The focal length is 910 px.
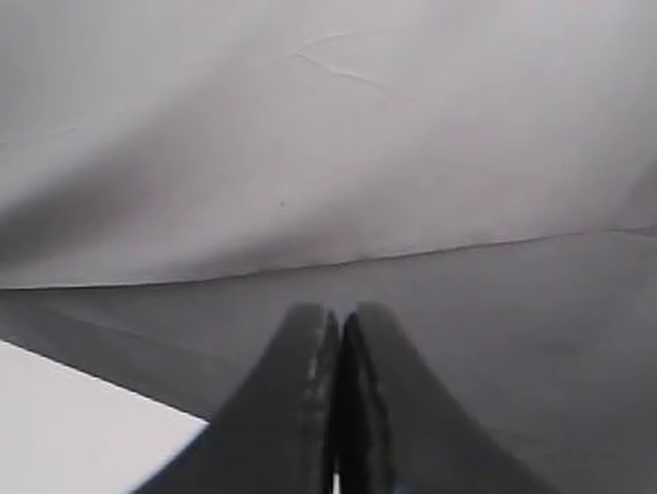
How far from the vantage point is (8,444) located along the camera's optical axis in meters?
0.706

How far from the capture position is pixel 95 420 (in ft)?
2.435

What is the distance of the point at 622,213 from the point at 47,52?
0.618 m

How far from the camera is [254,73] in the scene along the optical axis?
0.920 meters

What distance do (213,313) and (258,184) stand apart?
0.176 m

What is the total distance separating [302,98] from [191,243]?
226 millimetres

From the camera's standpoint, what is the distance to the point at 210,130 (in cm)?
96.4

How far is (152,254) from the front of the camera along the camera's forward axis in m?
1.060

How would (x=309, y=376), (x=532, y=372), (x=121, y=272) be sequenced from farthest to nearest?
(x=121, y=272)
(x=532, y=372)
(x=309, y=376)

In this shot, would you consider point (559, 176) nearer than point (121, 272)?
Yes

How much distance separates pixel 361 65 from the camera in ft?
2.888

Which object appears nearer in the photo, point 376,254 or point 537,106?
point 537,106

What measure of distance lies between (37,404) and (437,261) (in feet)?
1.330

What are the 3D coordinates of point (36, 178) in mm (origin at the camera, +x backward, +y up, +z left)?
(-1052, 79, 337)

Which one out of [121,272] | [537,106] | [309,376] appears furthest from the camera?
[121,272]

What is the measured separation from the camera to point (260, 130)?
0.943 m

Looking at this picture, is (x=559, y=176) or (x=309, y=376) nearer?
(x=309, y=376)

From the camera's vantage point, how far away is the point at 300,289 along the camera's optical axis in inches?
39.41

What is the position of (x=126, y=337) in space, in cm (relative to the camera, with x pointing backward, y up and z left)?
(-111.9, -10.9, 24.4)

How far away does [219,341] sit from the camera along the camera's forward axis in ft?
3.505

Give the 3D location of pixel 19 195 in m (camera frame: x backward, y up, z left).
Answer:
(-1.065, 0.061, 0.360)

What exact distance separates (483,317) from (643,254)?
170mm
